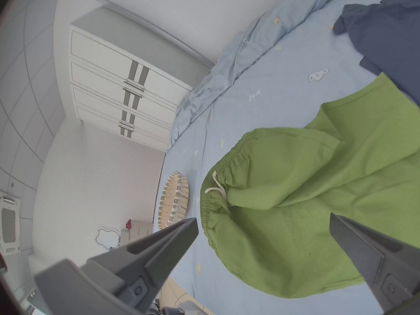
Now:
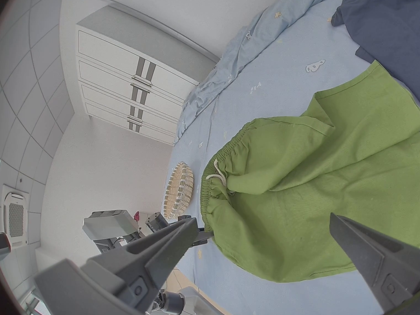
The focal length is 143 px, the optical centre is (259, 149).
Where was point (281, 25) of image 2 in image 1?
[280, 31]
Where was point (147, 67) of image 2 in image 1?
[140, 70]
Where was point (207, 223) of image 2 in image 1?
[210, 239]
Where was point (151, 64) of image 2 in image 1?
[144, 67]
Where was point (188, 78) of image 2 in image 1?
[181, 83]
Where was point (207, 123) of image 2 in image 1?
[203, 131]
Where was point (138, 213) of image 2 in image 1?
[130, 221]
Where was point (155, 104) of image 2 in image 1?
[148, 109]
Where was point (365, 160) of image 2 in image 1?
[374, 174]
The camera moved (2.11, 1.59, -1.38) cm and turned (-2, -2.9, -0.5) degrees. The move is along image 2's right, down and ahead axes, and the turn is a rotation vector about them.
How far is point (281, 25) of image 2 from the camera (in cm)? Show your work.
Same point in image 1: (280, 31)
Lens distortion: too large to triangulate
Estimated depth ≈ 46.4 cm
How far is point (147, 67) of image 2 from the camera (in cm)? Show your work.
Same point in image 1: (140, 70)
Lens distortion: too large to triangulate
Estimated depth ≈ 103.0 cm
